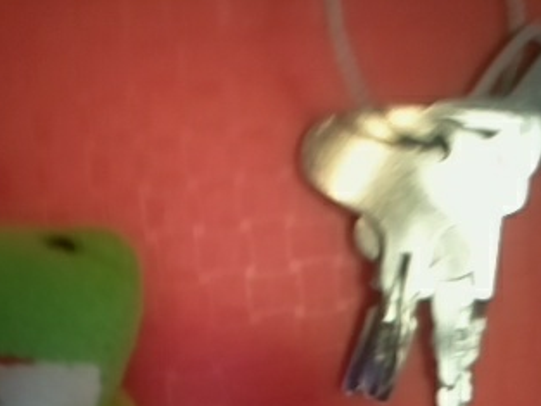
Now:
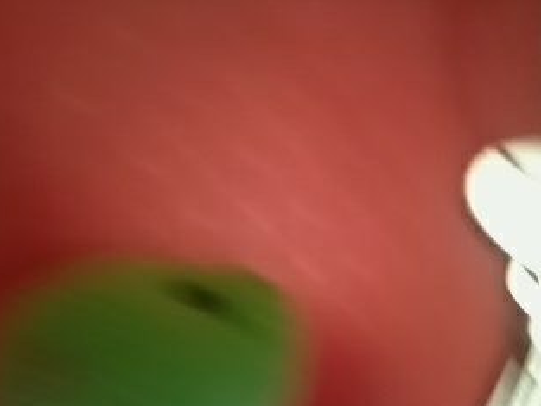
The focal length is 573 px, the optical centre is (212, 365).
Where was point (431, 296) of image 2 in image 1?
[283, 258]
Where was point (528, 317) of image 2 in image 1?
[382, 269]
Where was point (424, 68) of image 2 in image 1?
[245, 53]
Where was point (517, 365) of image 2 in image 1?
[376, 315]
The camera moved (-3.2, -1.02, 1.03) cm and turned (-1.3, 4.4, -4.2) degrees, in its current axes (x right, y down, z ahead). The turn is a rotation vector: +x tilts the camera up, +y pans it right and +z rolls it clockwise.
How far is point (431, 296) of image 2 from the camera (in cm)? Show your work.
In image 1: (283, 258)
Lens distortion: small
Without the rotation = (283, 258) rotated by (1.3, -4.4, 4.2) degrees = (247, 249)
Parallax in x = 247 − 431 = -184 px
Pixels from centre = 247 − 212 = 35 px
Depth = (focal length × move right − pixels from centre × move ahead) ÷ parallax = (573 × (-3.2) − 35 × 1.03) ÷ (-184) = (-1833.6 − 36.05) ÷ (-184) = -1869.65 ÷ (-184) = 10.2 cm
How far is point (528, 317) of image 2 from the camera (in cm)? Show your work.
In image 1: (382, 269)
Lens distortion: too large to triangulate
Estimated depth ≈ 10.3 cm
